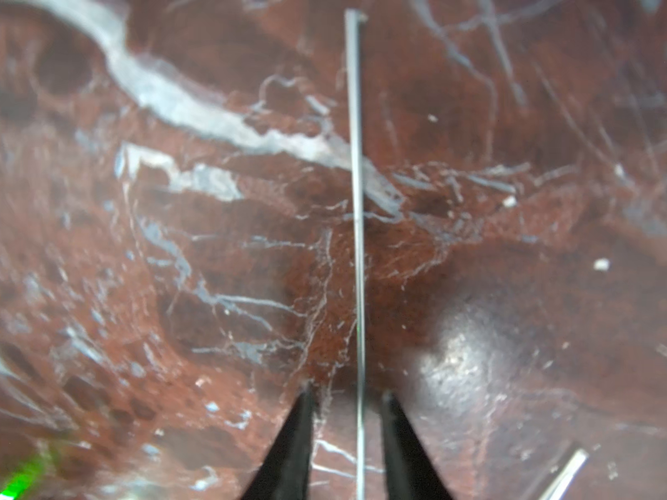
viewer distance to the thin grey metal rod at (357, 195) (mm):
76
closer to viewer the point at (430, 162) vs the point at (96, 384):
point at (430, 162)
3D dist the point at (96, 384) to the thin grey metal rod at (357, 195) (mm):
119
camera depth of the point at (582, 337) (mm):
79
